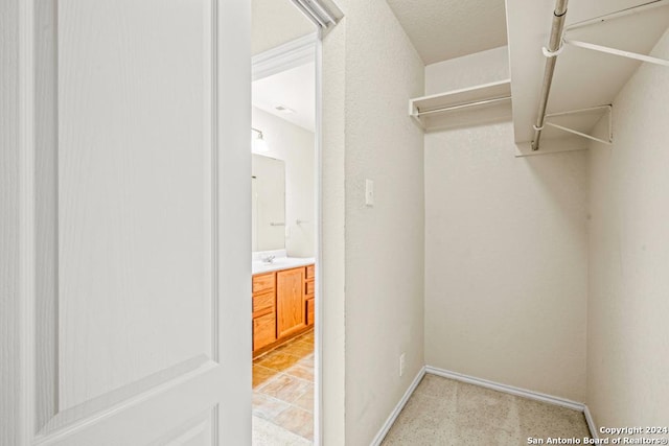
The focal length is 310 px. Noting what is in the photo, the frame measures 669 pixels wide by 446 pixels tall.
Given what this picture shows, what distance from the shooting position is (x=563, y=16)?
0.70m

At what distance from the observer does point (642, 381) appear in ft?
3.54

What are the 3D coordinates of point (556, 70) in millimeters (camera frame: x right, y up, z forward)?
(779, 535, 1093)

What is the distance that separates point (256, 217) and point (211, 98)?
2.86m

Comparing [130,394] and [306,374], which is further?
[306,374]

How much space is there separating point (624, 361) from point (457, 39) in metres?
2.04

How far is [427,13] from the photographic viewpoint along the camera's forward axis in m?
1.87

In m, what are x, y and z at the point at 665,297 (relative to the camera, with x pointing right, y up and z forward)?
(1.00, -0.22, 0.94)

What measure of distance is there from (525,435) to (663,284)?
127cm

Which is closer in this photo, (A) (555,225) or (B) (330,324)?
(B) (330,324)

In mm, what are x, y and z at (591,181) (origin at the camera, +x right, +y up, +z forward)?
(1545, 252, 1876)

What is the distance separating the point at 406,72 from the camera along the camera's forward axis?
6.91 feet

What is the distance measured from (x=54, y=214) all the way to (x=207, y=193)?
293mm

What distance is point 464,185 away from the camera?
235 cm

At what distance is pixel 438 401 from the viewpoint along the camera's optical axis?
81.8 inches

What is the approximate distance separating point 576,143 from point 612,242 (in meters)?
0.79

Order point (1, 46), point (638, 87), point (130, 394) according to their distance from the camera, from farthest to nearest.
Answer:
point (638, 87)
point (130, 394)
point (1, 46)

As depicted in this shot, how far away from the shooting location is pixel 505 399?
2.10m

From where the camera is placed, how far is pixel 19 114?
1.57ft

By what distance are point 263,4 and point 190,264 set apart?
1.54 m

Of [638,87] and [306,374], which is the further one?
[306,374]

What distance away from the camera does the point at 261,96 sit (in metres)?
3.19

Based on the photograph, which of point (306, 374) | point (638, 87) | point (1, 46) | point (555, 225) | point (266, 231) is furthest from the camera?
point (266, 231)
